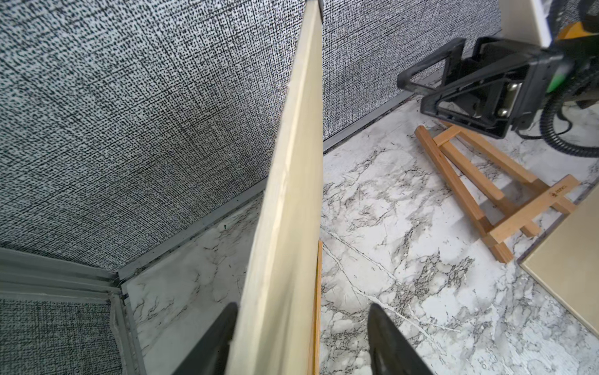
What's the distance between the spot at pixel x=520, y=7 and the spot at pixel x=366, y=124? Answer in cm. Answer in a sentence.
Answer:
The spot at pixel x=520, y=7 and the spot at pixel x=366, y=124 are 33.3 centimeters apart.
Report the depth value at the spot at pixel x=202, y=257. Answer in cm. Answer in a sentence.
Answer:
The image puts the spot at pixel x=202, y=257 at a depth of 42.9 centimeters.
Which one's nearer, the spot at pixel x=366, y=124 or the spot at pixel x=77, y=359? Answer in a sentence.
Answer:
Looking at the spot at pixel x=366, y=124 and the spot at pixel x=77, y=359, the camera sits closer to the spot at pixel x=77, y=359.
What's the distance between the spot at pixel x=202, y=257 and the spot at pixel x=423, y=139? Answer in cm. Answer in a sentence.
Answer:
The spot at pixel x=202, y=257 and the spot at pixel x=423, y=139 are 49.1 centimeters apart.
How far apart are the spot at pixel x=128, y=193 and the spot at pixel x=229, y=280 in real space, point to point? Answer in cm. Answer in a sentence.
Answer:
As the crow flies, the spot at pixel x=128, y=193 to the spot at pixel x=229, y=280 is 21.1 centimeters.
